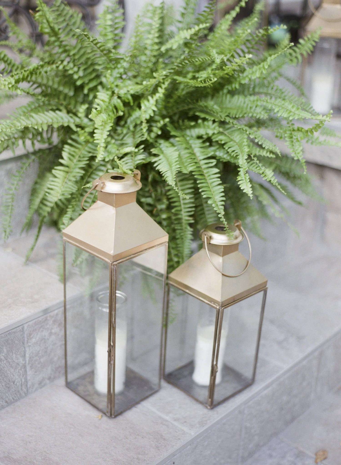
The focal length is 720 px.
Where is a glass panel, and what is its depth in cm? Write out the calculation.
Position in the image: (86, 326)
Opposite edges: (82, 250), (91, 402)
Size in the image = sqrt((91 - 82)^2 + (402 - 250)^2) = 152 px
True size ≈ 29.0 cm
Distance = focal length * true size / size in the image = 720 * 29.0 / 152 = 137.4 cm
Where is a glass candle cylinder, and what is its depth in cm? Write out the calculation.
Position in the image: (105, 342)
Opposite edges: (106, 394), (108, 292)
Size in the image = sqrt((108 - 106)^2 + (394 - 292)^2) = 102 px
True size ≈ 19.0 cm
Distance = focal length * true size / size in the image = 720 * 19.0 / 102 = 134.1 cm
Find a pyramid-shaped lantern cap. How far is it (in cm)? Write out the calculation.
Position in the image: (115, 221)
Opposite edges: (93, 254), (139, 172)
Size in the image = sqrt((139 - 93)^2 + (254 - 172)^2) = 94 px
True size ≈ 15.9 cm
Distance = focal length * true size / size in the image = 720 * 15.9 / 94 = 121.8 cm
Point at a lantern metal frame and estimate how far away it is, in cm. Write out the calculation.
Position in the image: (113, 261)
Opposite edges: (111, 415), (117, 172)
Size in the image = sqrt((117 - 111)^2 + (415 - 172)^2) = 243 px
True size ≈ 41.6 cm
Distance = focal length * true size / size in the image = 720 * 41.6 / 243 = 123.3 cm
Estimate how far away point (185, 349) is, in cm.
152.1
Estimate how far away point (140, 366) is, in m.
1.434
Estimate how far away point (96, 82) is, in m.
1.393
